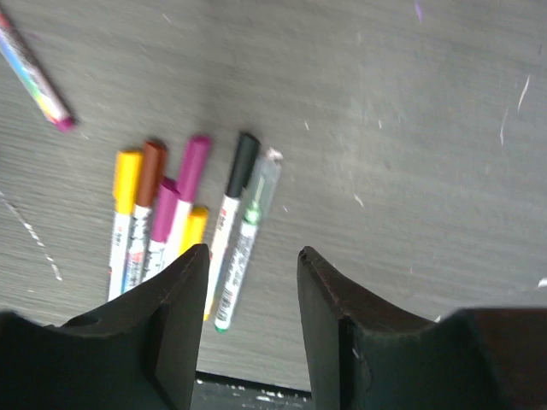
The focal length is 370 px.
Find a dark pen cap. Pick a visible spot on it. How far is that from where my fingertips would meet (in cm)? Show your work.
Where the fingertips would meet: at (250, 254), depth ≈ 14.9 cm
Dark pen cap: at (248, 144), depth ≈ 22.0 cm
Forward = object depth − fingertip depth = 22.0 − 14.9 = 7.1 cm
Right of the fingertips ≈ -0.3 cm
Down from the fingertips ≈ -5.7 cm
Straight-line distance = √(forward² + right² + down²) = √(7.1² + (-0.3)² + (-5.7)²) = 9.1 cm
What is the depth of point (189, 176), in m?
0.226
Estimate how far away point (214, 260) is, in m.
0.253
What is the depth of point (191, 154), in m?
0.221
